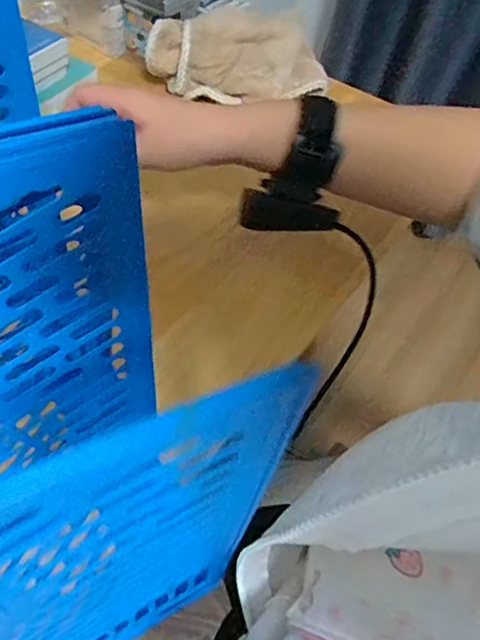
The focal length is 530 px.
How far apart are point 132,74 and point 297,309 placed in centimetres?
36.2

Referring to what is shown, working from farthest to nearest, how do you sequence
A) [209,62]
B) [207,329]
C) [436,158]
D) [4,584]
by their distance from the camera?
[209,62] > [207,329] > [436,158] > [4,584]

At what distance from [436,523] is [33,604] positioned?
23.4 cm

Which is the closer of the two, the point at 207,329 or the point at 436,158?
the point at 436,158

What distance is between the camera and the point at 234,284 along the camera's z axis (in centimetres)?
45.6

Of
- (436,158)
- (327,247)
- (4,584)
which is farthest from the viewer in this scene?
(327,247)

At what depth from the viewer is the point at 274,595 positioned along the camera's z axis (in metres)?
0.304

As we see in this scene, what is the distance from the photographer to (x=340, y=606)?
0.788 feet

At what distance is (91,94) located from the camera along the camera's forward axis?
13.58 inches

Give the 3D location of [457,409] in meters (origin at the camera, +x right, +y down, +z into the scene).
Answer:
(0.097, 0.038, 0.265)

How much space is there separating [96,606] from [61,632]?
22 millimetres

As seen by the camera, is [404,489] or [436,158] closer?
[404,489]

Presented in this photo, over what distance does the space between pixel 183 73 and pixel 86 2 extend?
0.525 feet

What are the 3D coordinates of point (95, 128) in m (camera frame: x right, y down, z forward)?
(-0.047, -0.062, 0.160)

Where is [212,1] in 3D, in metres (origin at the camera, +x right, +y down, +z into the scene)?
(-0.033, -0.384, 0.601)

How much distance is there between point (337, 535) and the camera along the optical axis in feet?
0.693

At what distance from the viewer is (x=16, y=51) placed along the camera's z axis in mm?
247

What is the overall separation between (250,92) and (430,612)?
50.0cm

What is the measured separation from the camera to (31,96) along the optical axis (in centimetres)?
27.0

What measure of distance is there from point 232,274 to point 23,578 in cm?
26.8

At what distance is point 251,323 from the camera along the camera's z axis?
0.443 m

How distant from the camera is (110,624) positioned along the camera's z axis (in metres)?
0.310

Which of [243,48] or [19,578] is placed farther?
[243,48]
